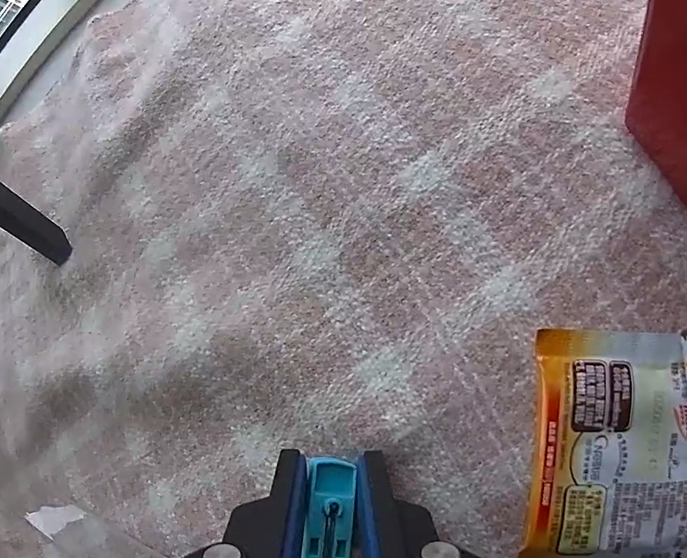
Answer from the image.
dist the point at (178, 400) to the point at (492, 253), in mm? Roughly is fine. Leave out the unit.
110
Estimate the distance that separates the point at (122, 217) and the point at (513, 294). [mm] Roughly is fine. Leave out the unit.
149
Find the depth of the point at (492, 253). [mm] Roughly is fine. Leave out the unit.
122
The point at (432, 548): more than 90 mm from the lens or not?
no
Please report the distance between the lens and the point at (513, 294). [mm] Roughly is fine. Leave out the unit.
117
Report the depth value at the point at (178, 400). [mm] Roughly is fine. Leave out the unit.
151
